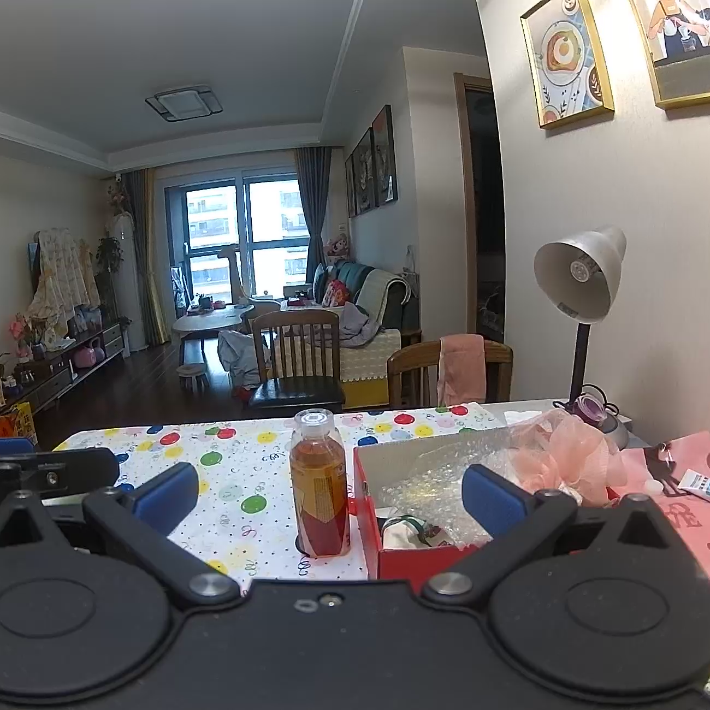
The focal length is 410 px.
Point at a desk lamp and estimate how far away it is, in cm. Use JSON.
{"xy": [575, 270], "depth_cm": 51.9}
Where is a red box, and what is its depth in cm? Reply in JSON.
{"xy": [378, 464], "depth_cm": 53.7}
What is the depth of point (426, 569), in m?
0.335
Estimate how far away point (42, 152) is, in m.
2.565
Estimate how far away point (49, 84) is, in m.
1.852
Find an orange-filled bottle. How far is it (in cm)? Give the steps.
Location: (318, 462)
Edge pixels: (293, 485), (346, 480)
Size in the image = sqrt((346 - 293)**2 + (485 - 480)**2) = 53 px
True size ~ 6.1 cm
Depth = focal length * true size / size in the image = 410 * 6.1 / 53 = 47.2 cm
